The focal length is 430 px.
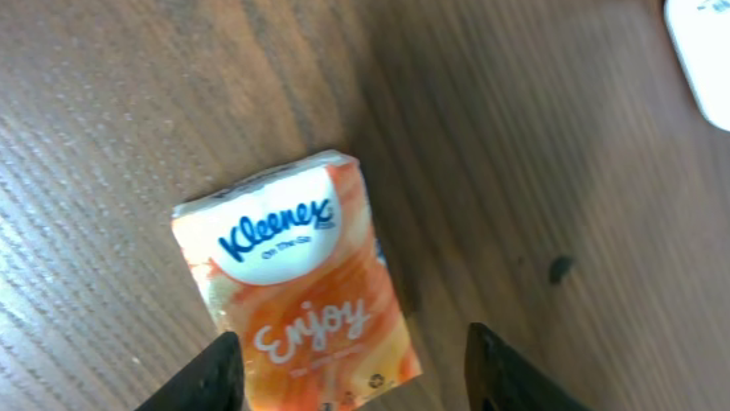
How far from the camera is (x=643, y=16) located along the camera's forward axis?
20.9cm

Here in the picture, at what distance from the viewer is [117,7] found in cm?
11.5

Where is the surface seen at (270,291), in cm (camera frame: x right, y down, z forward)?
(-2.4, 2.2, 10.9)

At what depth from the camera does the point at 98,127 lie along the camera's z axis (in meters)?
0.115

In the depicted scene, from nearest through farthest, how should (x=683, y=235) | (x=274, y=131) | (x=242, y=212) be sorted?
(x=242, y=212) → (x=274, y=131) → (x=683, y=235)

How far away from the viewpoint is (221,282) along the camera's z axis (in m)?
0.105

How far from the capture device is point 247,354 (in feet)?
0.358

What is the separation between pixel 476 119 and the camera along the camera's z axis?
171 millimetres

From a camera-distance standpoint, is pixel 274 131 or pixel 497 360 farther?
pixel 274 131

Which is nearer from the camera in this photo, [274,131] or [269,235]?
[269,235]

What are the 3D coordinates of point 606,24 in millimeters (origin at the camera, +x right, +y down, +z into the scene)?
(109, -82, 198)

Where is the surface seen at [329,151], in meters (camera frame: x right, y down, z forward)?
(-0.011, -0.017, 0.132)

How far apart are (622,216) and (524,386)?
179 mm

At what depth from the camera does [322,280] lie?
11.5 centimetres

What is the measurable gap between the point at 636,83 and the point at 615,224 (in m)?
0.068

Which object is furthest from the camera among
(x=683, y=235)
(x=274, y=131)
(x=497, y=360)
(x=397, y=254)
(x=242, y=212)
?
(x=683, y=235)

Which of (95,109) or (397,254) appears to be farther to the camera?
(397,254)

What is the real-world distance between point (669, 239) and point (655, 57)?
0.308 ft

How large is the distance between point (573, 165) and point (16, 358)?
0.705 feet

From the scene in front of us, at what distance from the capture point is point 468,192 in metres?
0.172

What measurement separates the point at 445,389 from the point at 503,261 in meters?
0.058

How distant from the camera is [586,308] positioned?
20.8 cm
